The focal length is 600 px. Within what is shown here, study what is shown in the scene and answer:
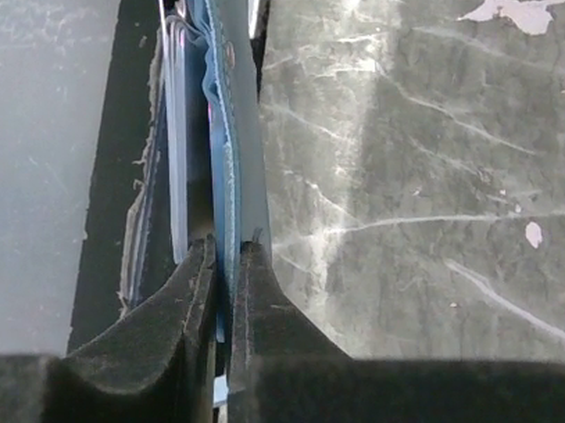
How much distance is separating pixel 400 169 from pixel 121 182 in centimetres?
17.5

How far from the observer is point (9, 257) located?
1.373ft

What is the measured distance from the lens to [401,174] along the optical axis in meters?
0.245

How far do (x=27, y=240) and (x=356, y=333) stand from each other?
0.858ft

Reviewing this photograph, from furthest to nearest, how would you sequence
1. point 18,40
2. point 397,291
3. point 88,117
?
point 18,40
point 88,117
point 397,291

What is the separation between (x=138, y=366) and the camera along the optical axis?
0.249 ft

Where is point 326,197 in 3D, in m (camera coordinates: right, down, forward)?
(0.019, -0.006, 0.266)

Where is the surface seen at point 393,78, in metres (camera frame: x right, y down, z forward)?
(0.046, -0.056, 0.253)

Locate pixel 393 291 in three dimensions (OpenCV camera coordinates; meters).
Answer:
(0.043, 0.031, 0.240)

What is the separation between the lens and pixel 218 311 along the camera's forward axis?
0.099m

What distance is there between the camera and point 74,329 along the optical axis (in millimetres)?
357

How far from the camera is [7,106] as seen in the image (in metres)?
0.455

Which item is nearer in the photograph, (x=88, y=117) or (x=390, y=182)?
(x=390, y=182)

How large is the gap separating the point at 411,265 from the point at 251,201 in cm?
11.6

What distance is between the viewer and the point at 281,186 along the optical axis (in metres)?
0.282

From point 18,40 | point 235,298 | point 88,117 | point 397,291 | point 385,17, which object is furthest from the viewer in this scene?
point 18,40

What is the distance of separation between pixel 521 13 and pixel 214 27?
0.474ft

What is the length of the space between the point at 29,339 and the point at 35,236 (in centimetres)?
6.8

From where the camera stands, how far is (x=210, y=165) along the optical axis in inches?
5.39

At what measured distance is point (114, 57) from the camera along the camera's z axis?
37.2 cm

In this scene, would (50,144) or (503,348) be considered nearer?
(503,348)

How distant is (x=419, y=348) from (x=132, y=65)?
0.778ft

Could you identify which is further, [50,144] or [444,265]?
[50,144]
